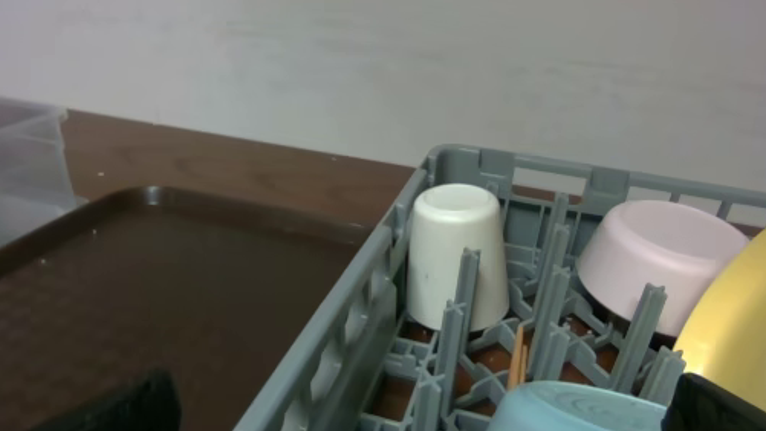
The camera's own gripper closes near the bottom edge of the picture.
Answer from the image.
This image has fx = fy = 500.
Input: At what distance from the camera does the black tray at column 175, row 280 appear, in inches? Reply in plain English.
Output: Around 15.6 in.
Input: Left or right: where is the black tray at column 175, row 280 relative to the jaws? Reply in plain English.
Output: Left for the black tray at column 175, row 280.
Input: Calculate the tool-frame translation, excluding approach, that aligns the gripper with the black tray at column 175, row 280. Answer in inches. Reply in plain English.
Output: You'd move 7.7 in left and 5.0 in down.
